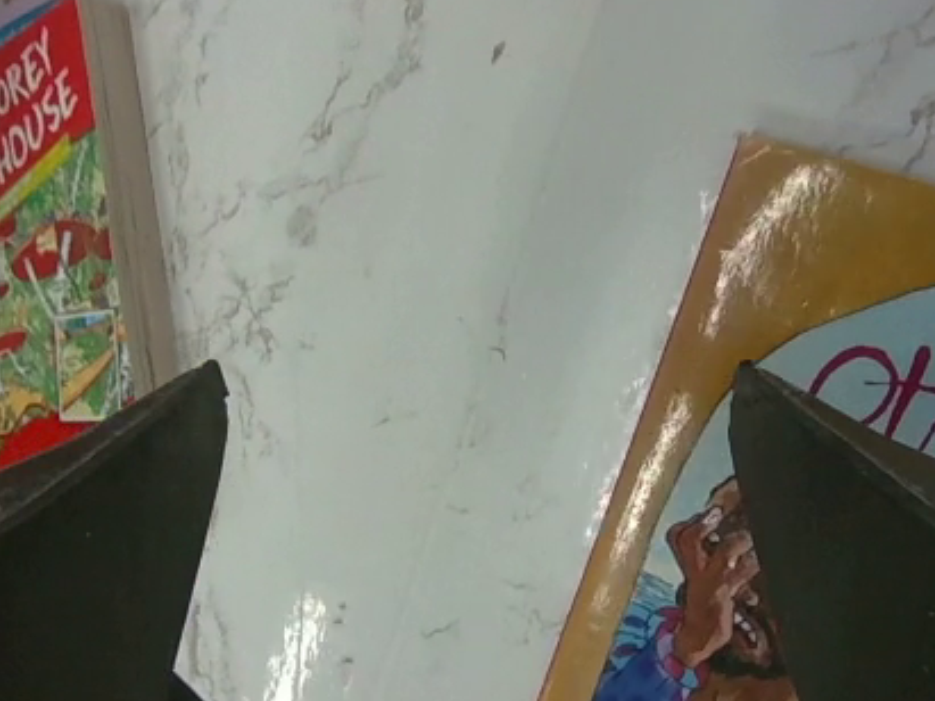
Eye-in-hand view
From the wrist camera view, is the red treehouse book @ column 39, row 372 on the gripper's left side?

Yes

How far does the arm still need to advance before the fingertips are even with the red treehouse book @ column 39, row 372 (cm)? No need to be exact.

~11 cm

